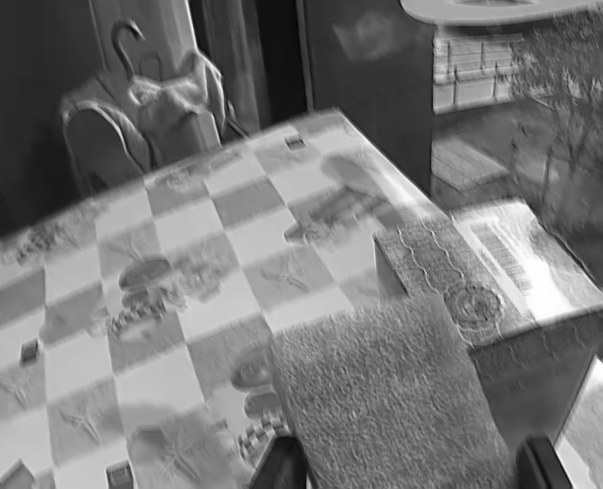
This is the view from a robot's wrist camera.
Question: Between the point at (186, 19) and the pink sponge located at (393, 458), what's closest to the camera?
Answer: pink sponge located at (393, 458)

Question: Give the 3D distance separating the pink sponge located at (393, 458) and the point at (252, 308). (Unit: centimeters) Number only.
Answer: 31.6

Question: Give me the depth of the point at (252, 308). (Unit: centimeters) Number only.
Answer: 41.3

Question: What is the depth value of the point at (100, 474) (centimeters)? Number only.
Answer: 31.3

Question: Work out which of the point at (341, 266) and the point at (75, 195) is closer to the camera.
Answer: point at (341, 266)

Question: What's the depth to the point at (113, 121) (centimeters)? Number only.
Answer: 83.3

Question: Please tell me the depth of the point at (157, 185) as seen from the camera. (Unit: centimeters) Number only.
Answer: 58.2

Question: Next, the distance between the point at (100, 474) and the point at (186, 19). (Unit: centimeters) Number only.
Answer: 102.9

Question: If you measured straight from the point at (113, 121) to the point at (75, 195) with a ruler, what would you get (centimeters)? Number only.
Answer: 43.9

